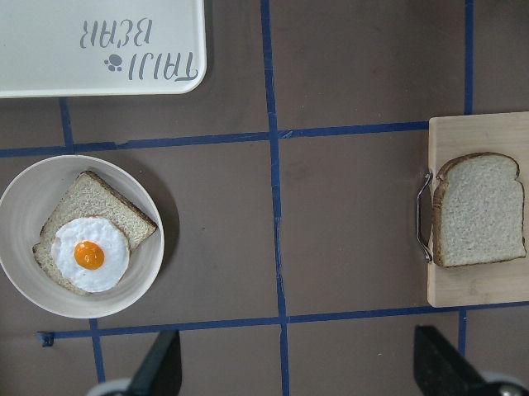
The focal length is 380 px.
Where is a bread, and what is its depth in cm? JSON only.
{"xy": [478, 195], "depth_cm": 45.2}
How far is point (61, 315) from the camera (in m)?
0.463
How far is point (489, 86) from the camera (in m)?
0.457
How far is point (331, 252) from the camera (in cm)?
48.4
